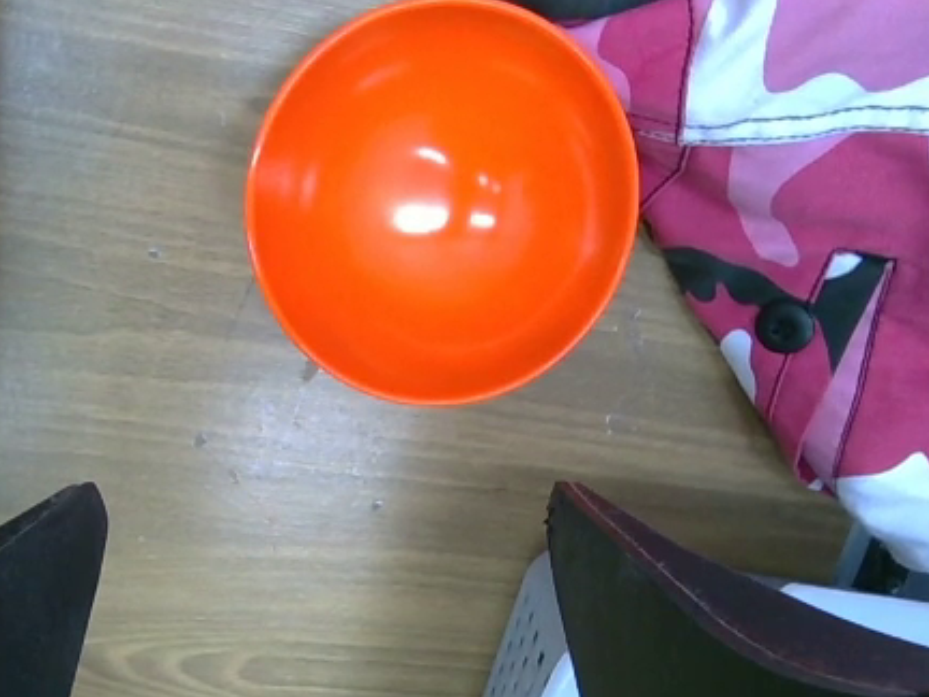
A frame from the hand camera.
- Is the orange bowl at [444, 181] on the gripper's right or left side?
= right
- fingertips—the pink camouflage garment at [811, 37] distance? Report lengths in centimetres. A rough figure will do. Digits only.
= 18
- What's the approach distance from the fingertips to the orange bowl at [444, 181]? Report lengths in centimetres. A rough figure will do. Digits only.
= 13
